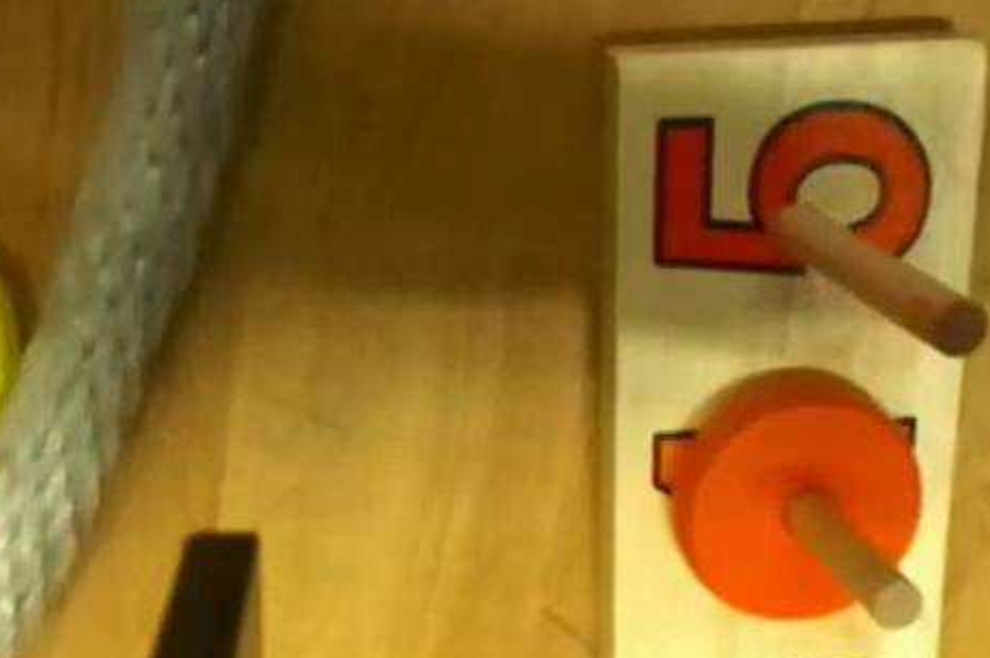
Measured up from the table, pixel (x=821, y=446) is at 2.1 cm.
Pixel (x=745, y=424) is 1.9 cm above the table.
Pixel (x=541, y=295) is 0.0 cm above the table.
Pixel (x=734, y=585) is 2.1 cm above the table.
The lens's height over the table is 23.0 cm.
